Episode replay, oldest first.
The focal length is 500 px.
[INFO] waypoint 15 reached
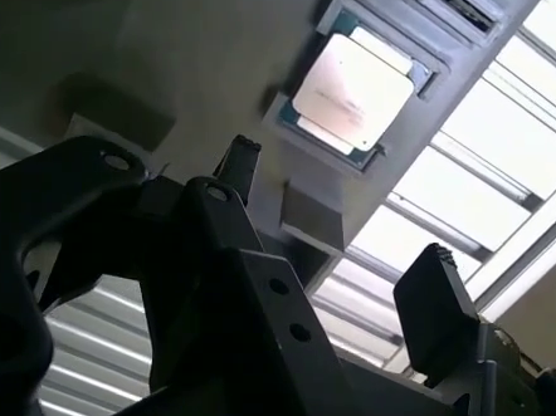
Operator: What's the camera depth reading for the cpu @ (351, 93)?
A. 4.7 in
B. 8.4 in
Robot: B
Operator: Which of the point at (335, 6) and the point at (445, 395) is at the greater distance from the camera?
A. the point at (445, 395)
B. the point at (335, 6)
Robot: B
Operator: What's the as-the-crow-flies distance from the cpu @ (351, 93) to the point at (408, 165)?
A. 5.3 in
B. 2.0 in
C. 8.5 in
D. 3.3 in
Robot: B
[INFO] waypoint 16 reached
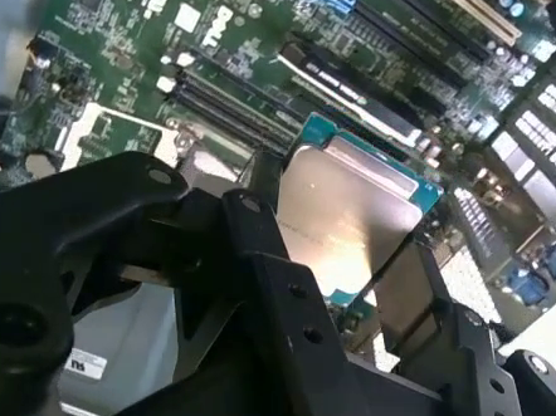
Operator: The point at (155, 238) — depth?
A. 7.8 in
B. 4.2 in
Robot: B
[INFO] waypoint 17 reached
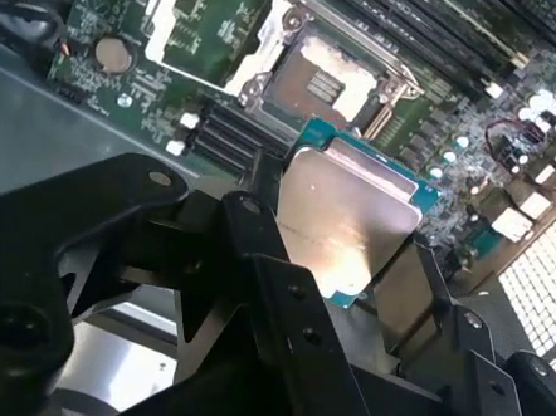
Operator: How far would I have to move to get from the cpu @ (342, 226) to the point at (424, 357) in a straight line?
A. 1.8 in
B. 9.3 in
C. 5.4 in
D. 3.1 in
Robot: A
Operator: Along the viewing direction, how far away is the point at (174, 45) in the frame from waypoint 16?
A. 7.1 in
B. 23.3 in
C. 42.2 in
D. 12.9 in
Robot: D
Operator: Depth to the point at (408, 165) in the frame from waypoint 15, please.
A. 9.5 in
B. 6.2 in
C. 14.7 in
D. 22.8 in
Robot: A
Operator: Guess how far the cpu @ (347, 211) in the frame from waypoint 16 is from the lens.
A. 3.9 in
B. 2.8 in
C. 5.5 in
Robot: C
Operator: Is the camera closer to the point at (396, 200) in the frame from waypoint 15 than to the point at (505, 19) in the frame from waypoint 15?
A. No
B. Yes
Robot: A
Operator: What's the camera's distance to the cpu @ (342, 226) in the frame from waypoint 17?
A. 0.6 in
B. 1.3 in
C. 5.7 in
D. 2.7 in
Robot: C
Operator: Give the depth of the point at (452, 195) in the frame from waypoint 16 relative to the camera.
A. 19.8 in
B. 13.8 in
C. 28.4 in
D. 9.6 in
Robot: B
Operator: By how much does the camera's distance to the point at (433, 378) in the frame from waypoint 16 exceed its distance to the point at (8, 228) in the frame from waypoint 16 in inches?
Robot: 0.9 in
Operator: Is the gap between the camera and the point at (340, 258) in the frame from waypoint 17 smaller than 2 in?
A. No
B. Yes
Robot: A
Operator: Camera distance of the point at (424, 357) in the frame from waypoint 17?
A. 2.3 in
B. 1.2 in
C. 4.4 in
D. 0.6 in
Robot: C
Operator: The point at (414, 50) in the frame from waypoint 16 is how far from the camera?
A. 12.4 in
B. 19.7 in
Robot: A
